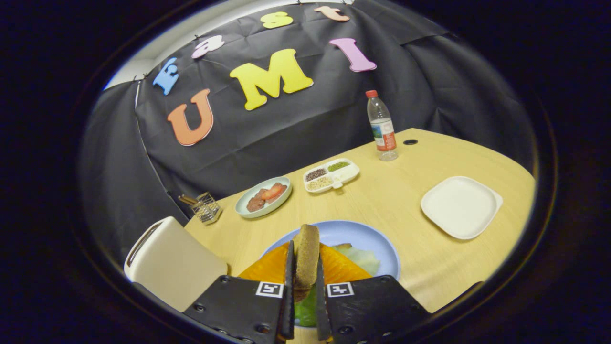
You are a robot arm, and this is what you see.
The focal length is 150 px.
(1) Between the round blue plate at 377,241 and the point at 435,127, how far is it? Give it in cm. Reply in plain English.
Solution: roughly 98.4cm
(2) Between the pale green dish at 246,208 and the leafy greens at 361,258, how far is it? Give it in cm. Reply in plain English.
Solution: roughly 40.3cm
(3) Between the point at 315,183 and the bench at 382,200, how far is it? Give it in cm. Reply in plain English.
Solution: roughly 21.0cm
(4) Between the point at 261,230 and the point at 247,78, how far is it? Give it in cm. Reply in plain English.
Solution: roughly 78.0cm
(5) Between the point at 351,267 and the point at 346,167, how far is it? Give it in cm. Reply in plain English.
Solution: roughly 40.1cm
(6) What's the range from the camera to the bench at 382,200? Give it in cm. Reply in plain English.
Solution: 28.3cm from the camera.
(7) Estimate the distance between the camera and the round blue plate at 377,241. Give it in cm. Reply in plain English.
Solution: About 17.8cm from the camera.
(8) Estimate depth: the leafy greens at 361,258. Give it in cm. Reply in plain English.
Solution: 15.4cm from the camera.
